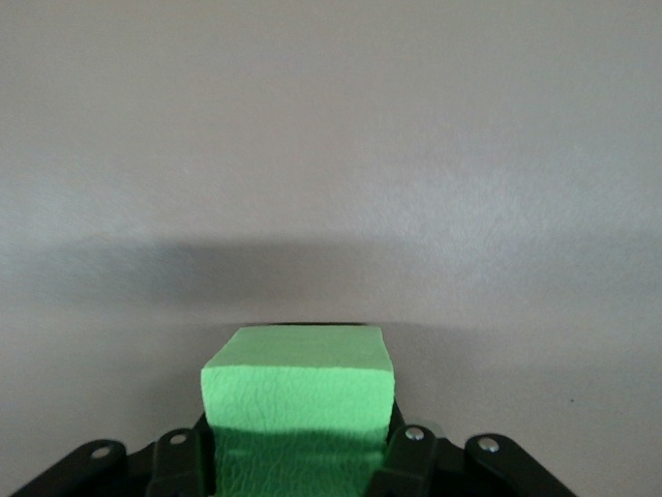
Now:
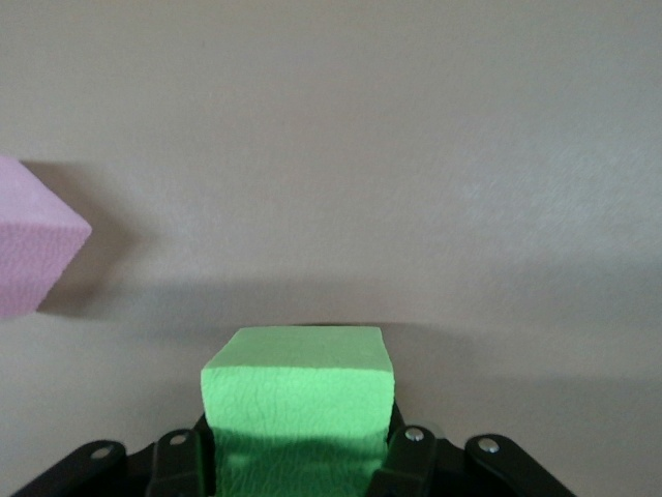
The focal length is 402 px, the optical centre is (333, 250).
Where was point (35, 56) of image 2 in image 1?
out of view
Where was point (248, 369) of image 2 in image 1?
moved
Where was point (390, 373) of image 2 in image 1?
moved
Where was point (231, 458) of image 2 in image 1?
moved
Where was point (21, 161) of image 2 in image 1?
out of view
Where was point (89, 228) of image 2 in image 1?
out of view
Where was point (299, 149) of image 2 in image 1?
out of view
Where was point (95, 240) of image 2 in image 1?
out of view
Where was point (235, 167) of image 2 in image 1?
out of view
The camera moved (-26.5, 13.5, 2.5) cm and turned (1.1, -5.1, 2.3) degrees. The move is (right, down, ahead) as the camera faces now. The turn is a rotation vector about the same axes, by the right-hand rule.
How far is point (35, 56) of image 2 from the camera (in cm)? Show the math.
Match in image 1: out of view, so can't triangulate
Depth by eye ≈ 22.1 cm
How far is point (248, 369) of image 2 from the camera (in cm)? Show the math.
Match in image 1: it moved, so can't triangulate
Depth by eye ≈ 11.5 cm
